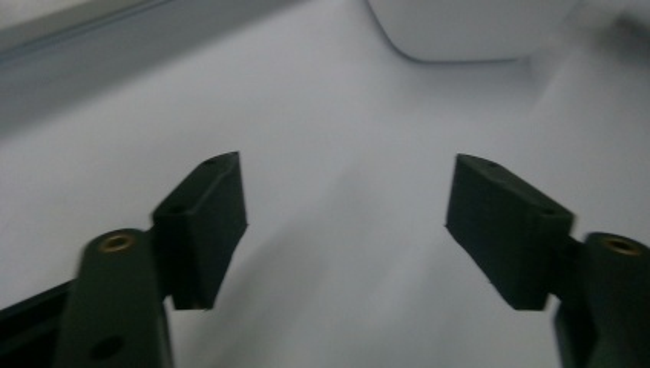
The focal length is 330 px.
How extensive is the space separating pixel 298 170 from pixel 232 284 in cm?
5.8

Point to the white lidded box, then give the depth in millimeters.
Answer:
[466, 26], 195 millimeters

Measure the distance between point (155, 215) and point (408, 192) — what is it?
0.388 feet

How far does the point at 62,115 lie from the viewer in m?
0.15

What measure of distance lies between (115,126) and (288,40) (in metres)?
0.11

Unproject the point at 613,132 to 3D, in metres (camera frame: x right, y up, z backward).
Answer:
(0.187, 0.033, -0.214)

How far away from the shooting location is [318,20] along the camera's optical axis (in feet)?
0.72

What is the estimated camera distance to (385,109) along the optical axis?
0.616 ft

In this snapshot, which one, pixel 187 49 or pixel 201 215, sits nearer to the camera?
pixel 201 215

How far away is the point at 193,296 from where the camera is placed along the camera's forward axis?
0.08m

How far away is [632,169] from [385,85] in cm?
15.7

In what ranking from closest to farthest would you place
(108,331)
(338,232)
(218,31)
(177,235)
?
(108,331) → (177,235) → (338,232) → (218,31)

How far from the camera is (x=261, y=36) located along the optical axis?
0.20 metres

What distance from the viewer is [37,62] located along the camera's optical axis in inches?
6.35

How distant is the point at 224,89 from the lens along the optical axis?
17.4cm

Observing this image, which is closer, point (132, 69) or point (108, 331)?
point (108, 331)

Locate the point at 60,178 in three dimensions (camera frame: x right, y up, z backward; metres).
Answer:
(-0.108, 0.002, -0.134)

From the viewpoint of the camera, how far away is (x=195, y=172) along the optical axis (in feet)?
0.29
